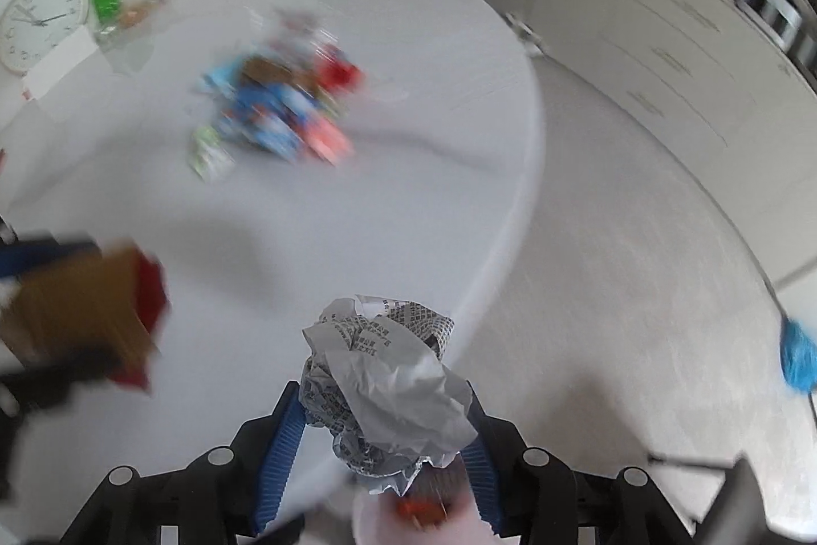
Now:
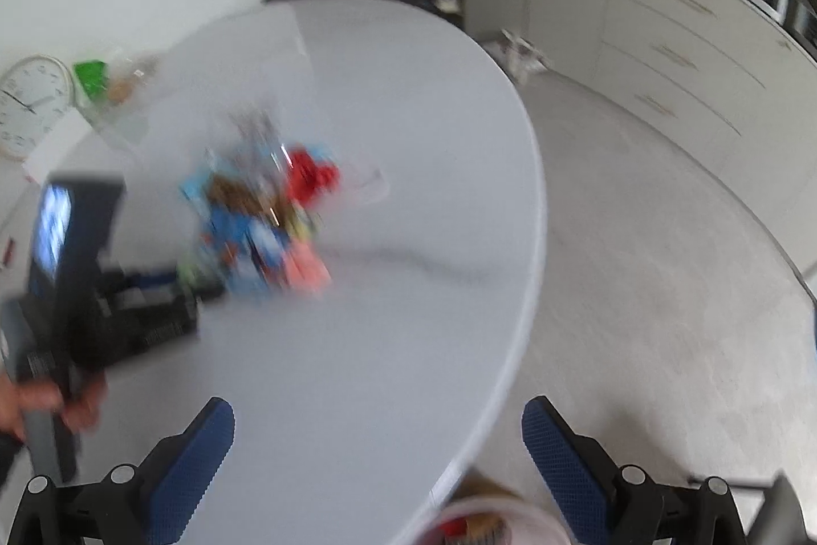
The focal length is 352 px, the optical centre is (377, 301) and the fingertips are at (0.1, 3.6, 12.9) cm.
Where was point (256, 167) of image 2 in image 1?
[294, 51]
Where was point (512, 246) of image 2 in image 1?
[512, 148]
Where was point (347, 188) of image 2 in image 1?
[369, 88]
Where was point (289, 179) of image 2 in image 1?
[322, 67]
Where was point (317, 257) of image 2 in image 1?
[340, 132]
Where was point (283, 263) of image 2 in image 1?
[311, 127]
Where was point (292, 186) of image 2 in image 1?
[324, 73]
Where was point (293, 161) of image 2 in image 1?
[327, 55]
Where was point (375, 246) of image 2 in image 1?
[392, 132]
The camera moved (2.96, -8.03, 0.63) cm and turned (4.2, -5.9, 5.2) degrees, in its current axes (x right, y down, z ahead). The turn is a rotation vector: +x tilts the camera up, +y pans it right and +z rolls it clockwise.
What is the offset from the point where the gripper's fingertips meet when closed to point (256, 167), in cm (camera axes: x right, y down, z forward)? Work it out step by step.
Same point in image 1: (294, 51)
Lens distortion: too large to triangulate
Estimated depth ~ 24.7 cm
Right of the camera ~ -9.4 cm
Down from the camera ~ -10.4 cm
Offset = (right, down, depth) - fingertips = (-9.4, -10.4, 24.7) - (0.1, 3.6, 12.9) = (-9.5, -14.0, 11.8) cm
Would the fingertips close on that exact spot? no
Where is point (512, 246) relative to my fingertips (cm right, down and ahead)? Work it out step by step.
Same point in image 1: (512, 148)
Lens distortion: too large to triangulate
Estimated depth ~ 26.0 cm
Right of the camera ~ 10.6 cm
Down from the camera ~ -4.3 cm
Offset = (right, down, depth) - fingertips = (10.6, -4.3, 26.0) - (0.1, 3.6, 12.9) = (10.5, -7.9, 13.1) cm
Would the fingertips close on that exact spot? no
